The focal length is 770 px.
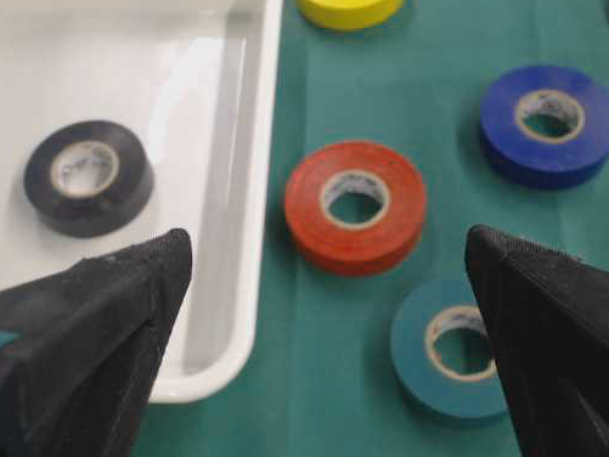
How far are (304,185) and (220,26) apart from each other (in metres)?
0.15

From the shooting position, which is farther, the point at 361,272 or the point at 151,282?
the point at 361,272

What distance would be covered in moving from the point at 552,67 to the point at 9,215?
320 mm

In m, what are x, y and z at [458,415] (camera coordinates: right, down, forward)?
(0.069, 0.083, 0.344)

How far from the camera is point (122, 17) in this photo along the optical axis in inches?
20.03

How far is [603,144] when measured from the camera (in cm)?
41.1

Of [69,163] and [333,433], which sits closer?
[333,433]

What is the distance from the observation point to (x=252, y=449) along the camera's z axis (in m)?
0.36

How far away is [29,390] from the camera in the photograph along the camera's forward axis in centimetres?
10.0

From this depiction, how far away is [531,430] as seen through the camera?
0.13 m

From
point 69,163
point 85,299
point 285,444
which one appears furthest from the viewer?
point 69,163

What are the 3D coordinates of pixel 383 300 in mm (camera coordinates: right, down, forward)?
(40, 37, 396)

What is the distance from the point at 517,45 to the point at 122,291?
1.312ft

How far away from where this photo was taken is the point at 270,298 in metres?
0.40

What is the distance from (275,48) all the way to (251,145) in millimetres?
68

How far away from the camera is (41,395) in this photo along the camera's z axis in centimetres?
10.4

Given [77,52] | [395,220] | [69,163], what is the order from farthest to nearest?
[77,52] → [69,163] → [395,220]

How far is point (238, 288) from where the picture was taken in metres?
0.36

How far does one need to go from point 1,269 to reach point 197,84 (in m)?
0.16

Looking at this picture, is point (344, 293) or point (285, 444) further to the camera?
point (344, 293)

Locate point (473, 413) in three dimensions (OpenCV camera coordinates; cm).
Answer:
(7.5, 8.2, 34.4)

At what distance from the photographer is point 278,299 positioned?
15.77 inches

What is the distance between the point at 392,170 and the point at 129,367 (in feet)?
0.95
